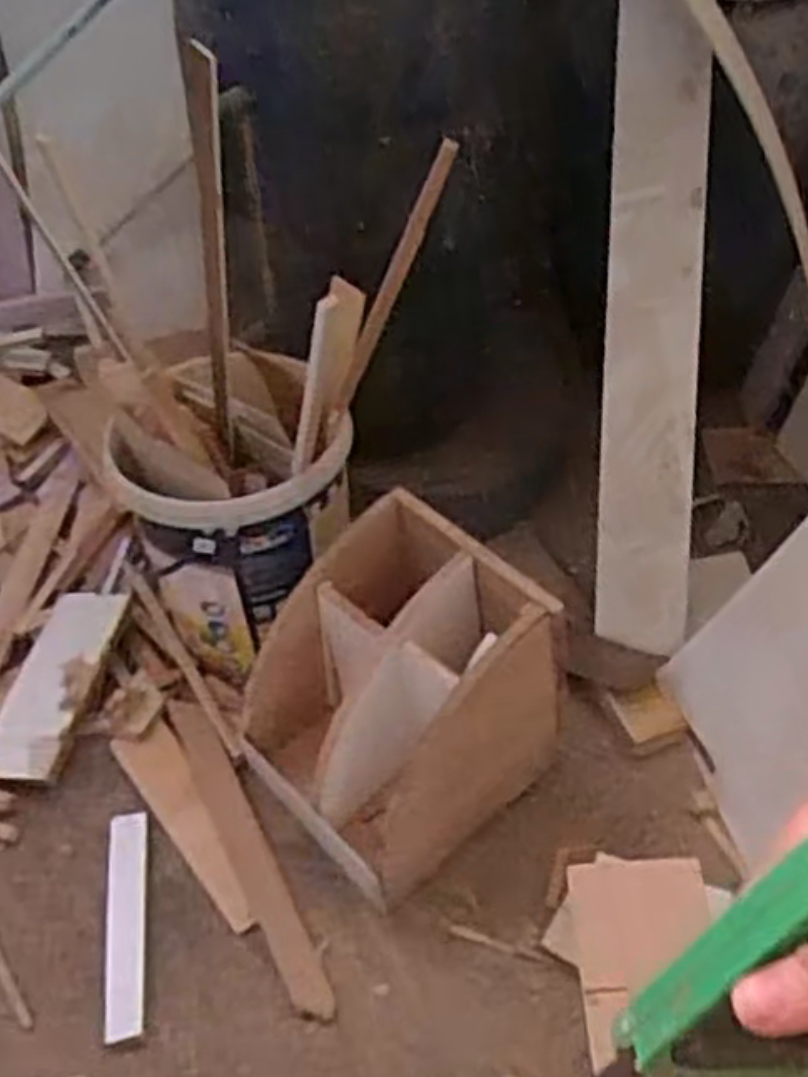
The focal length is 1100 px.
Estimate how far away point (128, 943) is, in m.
1.32
